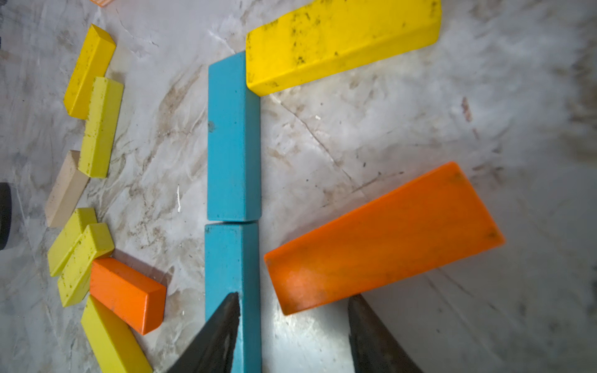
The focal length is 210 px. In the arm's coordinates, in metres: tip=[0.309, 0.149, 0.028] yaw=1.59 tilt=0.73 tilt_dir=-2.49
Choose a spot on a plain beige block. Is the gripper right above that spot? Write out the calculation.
Plain beige block: pixel (71, 180)
Going straight down, the gripper lands at: (295, 304)
Error right in the image ≈ -0.264 m
Error up in the image ≈ 0.066 m
Image right, in the arm's axes = (cos(yaw), sin(yaw)) = (cos(1.59), sin(1.59)) = (-0.019, 1.000)
Image up, in the arm's axes = (-sin(yaw), cos(yaw)) = (-1.000, -0.019)
Move = error right × image right + error up × image up = -0.264 × (-0.019, 1.000) + 0.066 × (-1.000, -0.019) = (-0.061, -0.265) m
Target = tip + move = (0.309, 0.149) + (-0.061, -0.265) = (0.248, -0.116) m
Distance to move = √((-0.061)² + (-0.265)²) = 0.272 m
Lined up (within 0.02 m)? 0.272 ≥ 0.02, so no
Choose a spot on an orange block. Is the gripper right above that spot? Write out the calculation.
Orange block: pixel (125, 290)
Going straight down, the gripper lands at: (295, 304)
Error right in the image ≈ -0.145 m
Error up in the image ≈ -0.018 m, after correcting for the viewing angle (in raw pixels, the point is above the landing spot)
Image right, in the arm's axes = (cos(yaw), sin(yaw)) = (cos(1.59), sin(1.59)) = (-0.019, 1.000)
Image up, in the arm's axes = (-sin(yaw), cos(yaw)) = (-1.000, -0.019)
Move = error right × image right + error up × image up = -0.145 × (-0.019, 1.000) + (-0.018) × (-1.000, -0.019) = (0.021, -0.145) m
Target = tip + move = (0.309, 0.149) + (0.021, -0.145) = (0.330, 0.004) m
Distance to move = √(0.021² + (-0.145)²) = 0.147 m
Lined up (within 0.02 m)? 0.147 ≥ 0.02, so no
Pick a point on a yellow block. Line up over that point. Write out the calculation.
Yellow block: pixel (332, 36)
Going straight down, the gripper lands at: (295, 304)
Error right in the image ≈ 0.021 m
Error up in the image ≈ 0.112 m
Image right, in the arm's axes = (cos(yaw), sin(yaw)) = (cos(1.59), sin(1.59)) = (-0.019, 1.000)
Image up, in the arm's axes = (-sin(yaw), cos(yaw)) = (-1.000, -0.019)
Move = error right × image right + error up × image up = 0.021 × (-0.019, 1.000) + 0.112 × (-1.000, -0.019) = (-0.112, 0.019) m
Target = tip + move = (0.309, 0.149) + (-0.112, 0.019) = (0.197, 0.168) m
Distance to move = √((-0.112)² + 0.019²) = 0.114 m
Lined up to begin with (within 0.02 m)? 0.114 ≥ 0.02, so no
